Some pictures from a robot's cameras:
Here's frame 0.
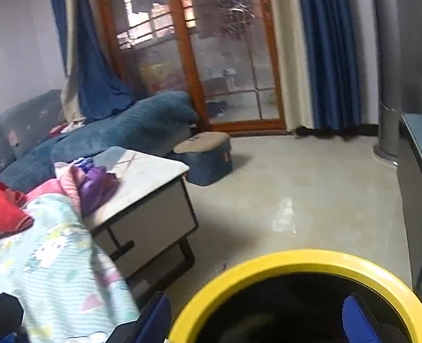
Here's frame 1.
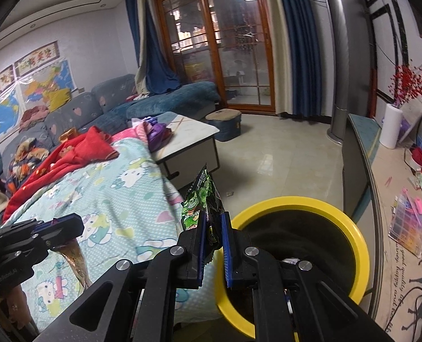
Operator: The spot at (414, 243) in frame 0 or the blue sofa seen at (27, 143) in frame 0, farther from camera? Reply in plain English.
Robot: Of the two, the spot at (414, 243) in frame 0 and the blue sofa seen at (27, 143) in frame 0, the farther is the blue sofa seen at (27, 143) in frame 0.
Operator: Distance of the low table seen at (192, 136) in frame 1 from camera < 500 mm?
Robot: no
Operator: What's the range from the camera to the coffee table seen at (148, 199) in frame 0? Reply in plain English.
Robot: The distance between the camera and the coffee table seen at (148, 199) in frame 0 comes out to 868 mm.
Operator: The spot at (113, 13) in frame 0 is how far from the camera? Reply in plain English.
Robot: The camera sees the spot at (113, 13) in frame 0 at a depth of 2489 mm.
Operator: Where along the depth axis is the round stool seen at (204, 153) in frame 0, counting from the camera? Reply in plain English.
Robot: The round stool seen at (204, 153) in frame 0 has a depth from the camera of 1600 mm.
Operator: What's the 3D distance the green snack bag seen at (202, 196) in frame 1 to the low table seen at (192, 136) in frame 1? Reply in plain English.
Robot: The green snack bag seen at (202, 196) in frame 1 and the low table seen at (192, 136) in frame 1 are 756 mm apart.
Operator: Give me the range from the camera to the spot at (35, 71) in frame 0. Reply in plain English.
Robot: The distance from the camera to the spot at (35, 71) in frame 0 is 2832 mm.
